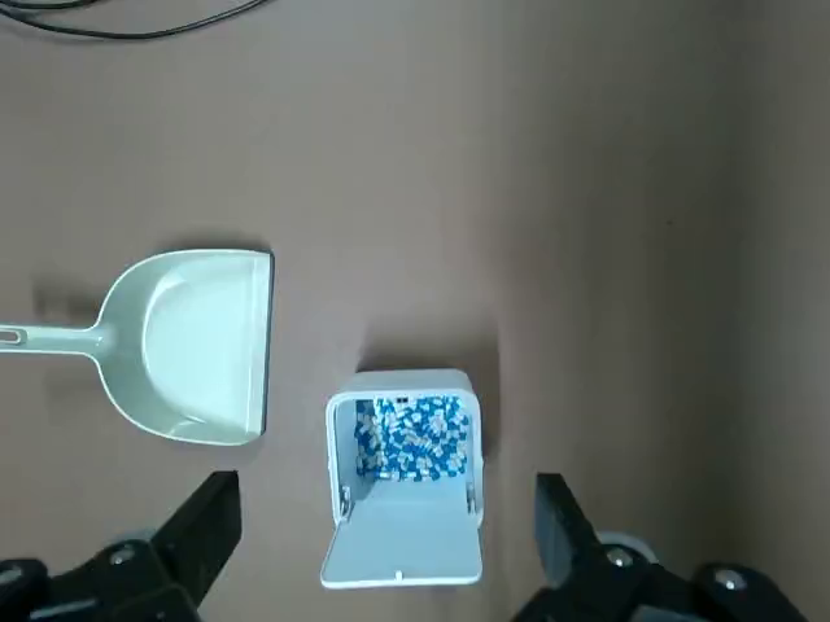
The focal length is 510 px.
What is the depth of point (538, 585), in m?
0.621
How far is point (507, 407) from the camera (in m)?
0.600
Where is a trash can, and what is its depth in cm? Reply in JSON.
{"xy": [402, 486], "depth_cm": 58.7}
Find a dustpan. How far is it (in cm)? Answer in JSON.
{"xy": [195, 345], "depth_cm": 60.8}
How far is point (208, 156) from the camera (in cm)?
58.4
